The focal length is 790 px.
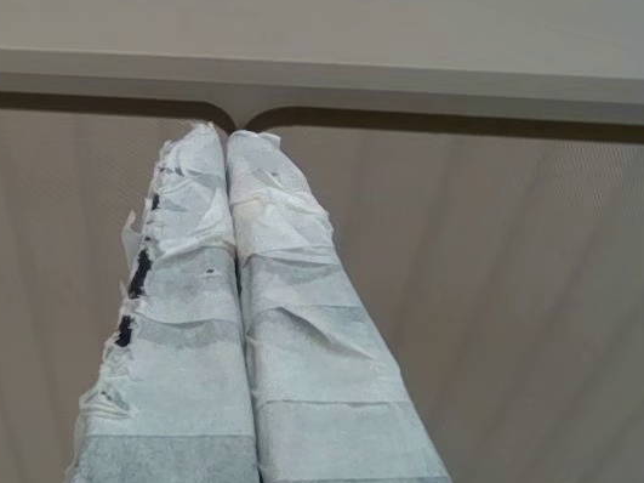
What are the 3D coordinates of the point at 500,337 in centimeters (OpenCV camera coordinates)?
(11.1, 6.2, 55.1)

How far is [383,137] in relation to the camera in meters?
0.423

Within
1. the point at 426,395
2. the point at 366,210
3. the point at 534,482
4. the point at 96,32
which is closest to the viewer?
the point at 96,32

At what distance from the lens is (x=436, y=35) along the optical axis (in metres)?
0.418

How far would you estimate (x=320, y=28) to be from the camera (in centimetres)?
41.2

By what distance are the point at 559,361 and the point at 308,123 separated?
26.1cm

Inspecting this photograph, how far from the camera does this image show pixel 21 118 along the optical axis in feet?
1.310

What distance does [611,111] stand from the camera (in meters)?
0.422

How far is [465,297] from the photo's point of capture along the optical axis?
20.50 inches

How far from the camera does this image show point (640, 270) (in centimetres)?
50.4

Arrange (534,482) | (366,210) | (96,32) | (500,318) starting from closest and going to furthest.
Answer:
(96,32) → (366,210) → (500,318) → (534,482)

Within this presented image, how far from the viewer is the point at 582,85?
411 mm

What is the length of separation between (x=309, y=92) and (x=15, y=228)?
19.9cm

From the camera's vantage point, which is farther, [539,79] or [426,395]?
[426,395]

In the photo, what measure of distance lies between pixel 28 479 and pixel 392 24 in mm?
538

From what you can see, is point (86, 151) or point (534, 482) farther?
point (534, 482)

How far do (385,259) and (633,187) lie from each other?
13.5 cm

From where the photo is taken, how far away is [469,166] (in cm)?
44.1

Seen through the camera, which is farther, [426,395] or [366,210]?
[426,395]

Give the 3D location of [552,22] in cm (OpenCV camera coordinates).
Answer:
(11.6, -11.4, 43.8)

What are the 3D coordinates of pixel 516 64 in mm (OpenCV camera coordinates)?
(91, -86, 408)

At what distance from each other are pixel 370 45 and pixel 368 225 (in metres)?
0.109

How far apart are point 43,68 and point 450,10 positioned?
215 mm
